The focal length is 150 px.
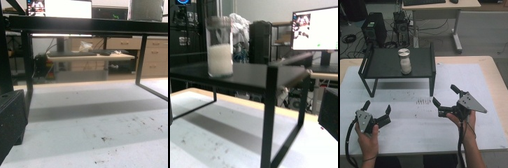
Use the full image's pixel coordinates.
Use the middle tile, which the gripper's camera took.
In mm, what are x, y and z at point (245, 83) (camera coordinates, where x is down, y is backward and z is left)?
(-1, -224, 12)

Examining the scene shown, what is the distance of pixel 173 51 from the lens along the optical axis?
1817 mm

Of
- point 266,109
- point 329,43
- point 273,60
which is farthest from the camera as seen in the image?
point 273,60

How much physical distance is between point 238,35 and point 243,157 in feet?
8.863

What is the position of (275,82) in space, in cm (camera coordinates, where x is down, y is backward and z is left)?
(-0.2, -19.1, -2.5)

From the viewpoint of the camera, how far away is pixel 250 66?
396mm

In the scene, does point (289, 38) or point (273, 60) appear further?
point (273, 60)

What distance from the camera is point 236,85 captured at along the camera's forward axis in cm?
23.1

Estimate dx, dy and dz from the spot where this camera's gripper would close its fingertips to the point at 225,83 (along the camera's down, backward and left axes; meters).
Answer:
(-0.007, -0.130, 0.038)

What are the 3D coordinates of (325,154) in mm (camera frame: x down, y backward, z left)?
(132, -308, -133)

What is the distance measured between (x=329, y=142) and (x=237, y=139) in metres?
0.193

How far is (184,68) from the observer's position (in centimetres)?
36.5

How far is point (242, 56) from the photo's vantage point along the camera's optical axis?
2.472m

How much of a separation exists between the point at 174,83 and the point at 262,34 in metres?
1.510

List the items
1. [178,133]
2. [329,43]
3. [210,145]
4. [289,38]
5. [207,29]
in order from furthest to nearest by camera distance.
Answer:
[289,38] → [329,43] → [178,133] → [210,145] → [207,29]

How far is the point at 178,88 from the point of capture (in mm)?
1927

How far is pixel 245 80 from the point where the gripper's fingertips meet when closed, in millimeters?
131

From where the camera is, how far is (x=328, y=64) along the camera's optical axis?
1532mm

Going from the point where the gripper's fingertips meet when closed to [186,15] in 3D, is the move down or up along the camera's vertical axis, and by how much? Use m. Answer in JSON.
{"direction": "up", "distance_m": 0.569}

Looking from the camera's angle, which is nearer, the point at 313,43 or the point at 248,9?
the point at 313,43

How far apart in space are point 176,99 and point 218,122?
0.851 feet

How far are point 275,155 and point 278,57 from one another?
313.6cm

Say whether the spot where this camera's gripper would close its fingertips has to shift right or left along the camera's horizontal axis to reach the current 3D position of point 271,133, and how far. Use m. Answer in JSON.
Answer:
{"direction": "right", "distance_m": 0.031}

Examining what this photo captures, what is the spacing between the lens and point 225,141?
326mm

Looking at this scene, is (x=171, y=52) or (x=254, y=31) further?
(x=254, y=31)

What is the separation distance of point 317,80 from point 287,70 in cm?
136.7

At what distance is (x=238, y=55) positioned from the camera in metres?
2.442
